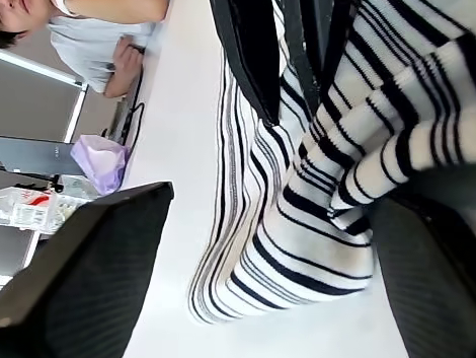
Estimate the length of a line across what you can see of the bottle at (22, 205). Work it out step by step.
Physical size ≈ 6.9 cm
Endpoints: (19, 227), (26, 188)
Size in pixels = √((26 - 19)² + (227 - 188)²) = 40 px
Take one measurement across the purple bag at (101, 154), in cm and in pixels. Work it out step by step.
Physical size ≈ 9.0 cm
Endpoints: (90, 180), (109, 139)
Size in pixels = √((109 - 90)² + (180 - 139)²) = 45 px
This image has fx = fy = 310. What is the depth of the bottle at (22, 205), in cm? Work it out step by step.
Depth = focal length · physical size / size in pixels = 310 · 6.9 / 40 = 53.5 cm
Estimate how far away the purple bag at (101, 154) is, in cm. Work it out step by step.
Depth = focal length · physical size / size in pixels = 310 · 9.0 / 45 = 62.0 cm
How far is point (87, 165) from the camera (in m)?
0.620
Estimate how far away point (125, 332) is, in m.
0.072
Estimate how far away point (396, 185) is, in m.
0.082
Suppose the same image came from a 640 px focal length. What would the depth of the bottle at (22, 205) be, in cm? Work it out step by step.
Depth = focal length · physical size / size in pixels = 640 · 6.9 / 40 = 110.4 cm
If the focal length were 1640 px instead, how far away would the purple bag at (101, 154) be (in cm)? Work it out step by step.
Depth = focal length · physical size / size in pixels = 1640 · 9.0 / 45 = 328.0 cm
